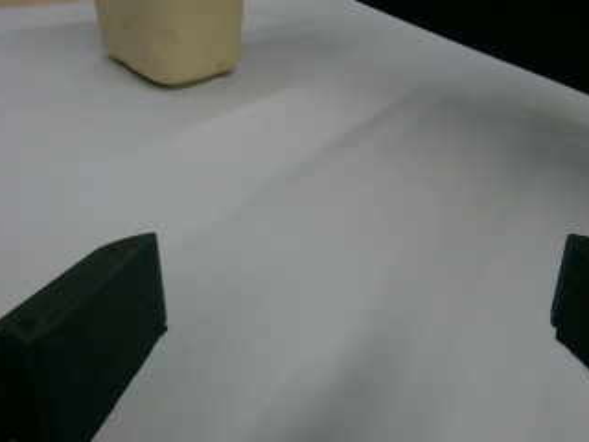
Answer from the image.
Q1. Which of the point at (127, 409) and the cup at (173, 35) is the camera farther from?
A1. The cup at (173, 35)

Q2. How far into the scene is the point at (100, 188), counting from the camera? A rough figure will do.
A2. Roughly 0.21 m

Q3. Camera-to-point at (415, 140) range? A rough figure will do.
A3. Roughly 0.31 m

